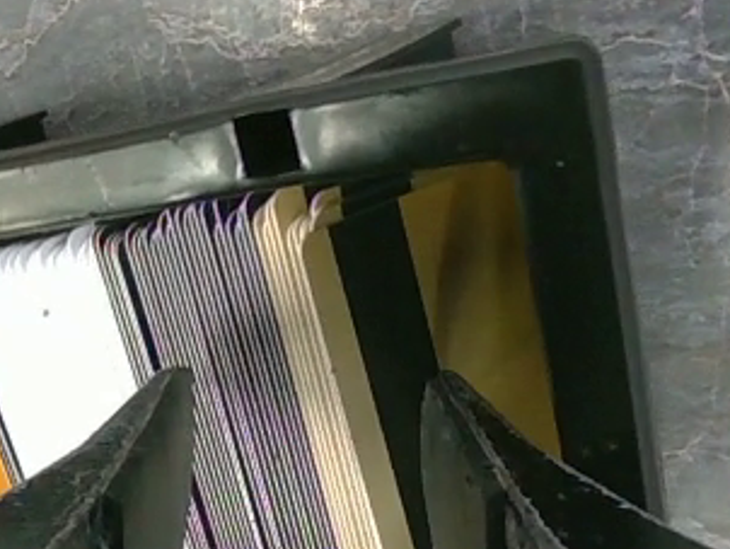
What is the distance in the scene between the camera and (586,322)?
11.2cm

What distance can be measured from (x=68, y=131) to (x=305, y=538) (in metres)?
0.102

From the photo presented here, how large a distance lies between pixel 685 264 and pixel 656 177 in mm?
17

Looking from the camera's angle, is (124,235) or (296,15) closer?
(124,235)

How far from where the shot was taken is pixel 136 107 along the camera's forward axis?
7.68 inches

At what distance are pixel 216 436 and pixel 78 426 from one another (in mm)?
26

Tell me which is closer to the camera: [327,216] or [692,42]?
[327,216]

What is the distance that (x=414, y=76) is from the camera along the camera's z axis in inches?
4.09

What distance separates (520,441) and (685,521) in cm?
9.7

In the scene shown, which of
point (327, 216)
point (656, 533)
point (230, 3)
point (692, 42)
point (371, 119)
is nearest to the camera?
point (656, 533)

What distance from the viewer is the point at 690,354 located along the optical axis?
17.9 centimetres

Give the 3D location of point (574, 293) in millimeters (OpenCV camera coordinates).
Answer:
(24, 2, 111)

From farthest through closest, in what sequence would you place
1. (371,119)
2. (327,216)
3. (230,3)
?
(230,3) → (327,216) → (371,119)

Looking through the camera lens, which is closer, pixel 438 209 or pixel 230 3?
pixel 438 209

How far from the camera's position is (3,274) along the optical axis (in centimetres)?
15.5

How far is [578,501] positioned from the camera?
9.3cm

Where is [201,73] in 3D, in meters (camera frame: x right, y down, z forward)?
(-0.033, -0.040, 0.188)

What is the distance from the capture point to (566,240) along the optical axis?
108 millimetres

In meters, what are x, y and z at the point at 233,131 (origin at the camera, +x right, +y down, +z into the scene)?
(-0.015, -0.016, 0.107)

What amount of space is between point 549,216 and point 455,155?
0.013 metres

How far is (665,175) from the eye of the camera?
0.169 meters

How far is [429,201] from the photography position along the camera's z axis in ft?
0.463
